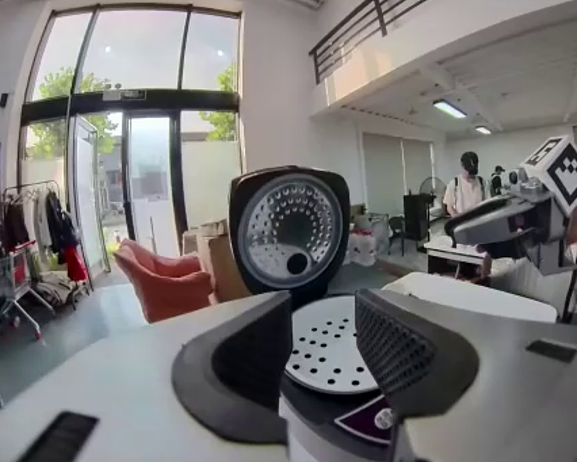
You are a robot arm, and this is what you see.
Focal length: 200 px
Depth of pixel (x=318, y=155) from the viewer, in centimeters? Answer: 337.2 cm
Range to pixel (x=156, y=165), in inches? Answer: 103.0 in
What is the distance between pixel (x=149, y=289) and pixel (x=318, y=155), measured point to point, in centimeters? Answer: 306.2 cm
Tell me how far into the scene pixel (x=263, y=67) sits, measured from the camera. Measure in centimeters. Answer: 269.5 cm
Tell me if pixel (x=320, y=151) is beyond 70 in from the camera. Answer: yep
